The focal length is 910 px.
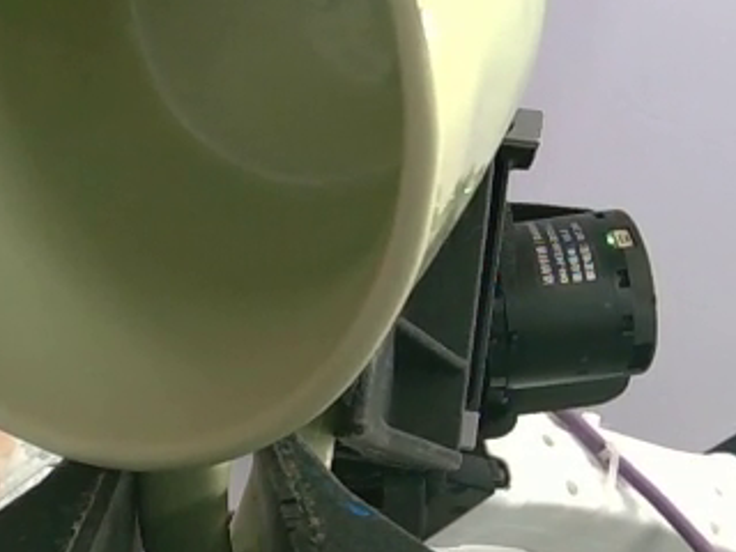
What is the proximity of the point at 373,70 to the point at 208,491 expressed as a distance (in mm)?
74

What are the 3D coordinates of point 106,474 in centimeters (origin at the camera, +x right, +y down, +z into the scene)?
(-3.2, 2.4, 10.6)

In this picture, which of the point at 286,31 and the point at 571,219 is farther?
the point at 571,219

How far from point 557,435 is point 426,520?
2.96 inches

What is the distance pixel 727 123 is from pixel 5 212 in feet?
2.088

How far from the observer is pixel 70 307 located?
0.124 m

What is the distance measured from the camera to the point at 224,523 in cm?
12.6

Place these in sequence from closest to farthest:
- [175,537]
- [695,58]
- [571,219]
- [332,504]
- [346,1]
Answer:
[332,504] → [175,537] → [346,1] → [571,219] → [695,58]

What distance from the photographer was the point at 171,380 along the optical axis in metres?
0.116

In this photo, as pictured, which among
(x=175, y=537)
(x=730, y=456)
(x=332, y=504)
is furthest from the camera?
(x=730, y=456)

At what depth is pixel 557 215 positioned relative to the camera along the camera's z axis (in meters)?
0.323

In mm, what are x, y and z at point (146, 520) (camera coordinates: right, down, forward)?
(-31, 34, 122)

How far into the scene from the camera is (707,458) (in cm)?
46.1

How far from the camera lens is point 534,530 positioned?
15.54 inches

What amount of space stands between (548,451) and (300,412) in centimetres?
31.4

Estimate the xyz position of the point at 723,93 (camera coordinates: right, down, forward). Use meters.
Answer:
(0.239, -0.124, 0.674)

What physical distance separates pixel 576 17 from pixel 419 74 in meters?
0.620

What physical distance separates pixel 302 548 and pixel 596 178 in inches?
25.24

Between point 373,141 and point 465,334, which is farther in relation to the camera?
point 465,334

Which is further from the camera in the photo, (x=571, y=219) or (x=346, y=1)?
(x=571, y=219)

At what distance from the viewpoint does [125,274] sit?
0.430 ft

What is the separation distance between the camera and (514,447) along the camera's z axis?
0.379 metres

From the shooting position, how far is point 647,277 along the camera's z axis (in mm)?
300
